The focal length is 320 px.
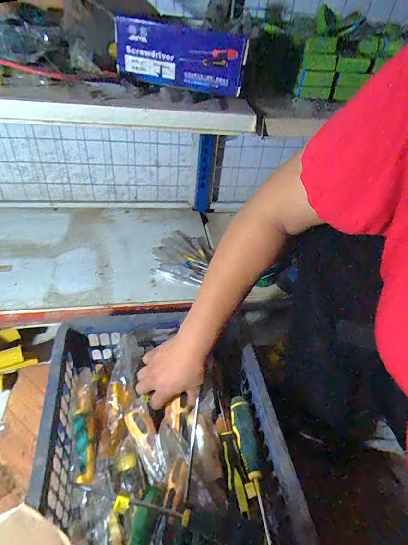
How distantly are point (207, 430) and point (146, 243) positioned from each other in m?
0.50

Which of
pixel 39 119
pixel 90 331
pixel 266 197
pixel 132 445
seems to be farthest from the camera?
pixel 90 331

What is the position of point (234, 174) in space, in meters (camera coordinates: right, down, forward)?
(0.095, -0.301, 0.989)

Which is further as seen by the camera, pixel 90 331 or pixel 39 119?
pixel 90 331

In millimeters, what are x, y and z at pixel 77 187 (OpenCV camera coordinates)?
(-360, -242, 919)

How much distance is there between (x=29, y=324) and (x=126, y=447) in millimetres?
319

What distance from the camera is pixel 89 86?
0.46m

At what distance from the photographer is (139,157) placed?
35.74 inches

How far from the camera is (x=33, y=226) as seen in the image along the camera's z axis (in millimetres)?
827

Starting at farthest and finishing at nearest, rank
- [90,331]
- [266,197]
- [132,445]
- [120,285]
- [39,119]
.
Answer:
[120,285], [90,331], [132,445], [39,119], [266,197]

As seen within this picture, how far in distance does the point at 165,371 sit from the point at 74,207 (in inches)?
25.11

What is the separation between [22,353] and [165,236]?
0.43 m

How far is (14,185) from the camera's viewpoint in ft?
2.84

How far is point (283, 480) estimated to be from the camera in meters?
0.40

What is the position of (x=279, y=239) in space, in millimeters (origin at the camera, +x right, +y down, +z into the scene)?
(90, -40, 386)

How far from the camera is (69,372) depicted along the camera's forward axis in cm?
53.0

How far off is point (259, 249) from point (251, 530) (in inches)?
13.28

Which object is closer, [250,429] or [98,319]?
[250,429]

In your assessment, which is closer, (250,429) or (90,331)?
(250,429)

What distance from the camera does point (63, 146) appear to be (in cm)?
82.8

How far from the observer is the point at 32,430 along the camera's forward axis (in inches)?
22.65

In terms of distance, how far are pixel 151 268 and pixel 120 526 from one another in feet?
1.57

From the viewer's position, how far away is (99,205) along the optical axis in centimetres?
95.1
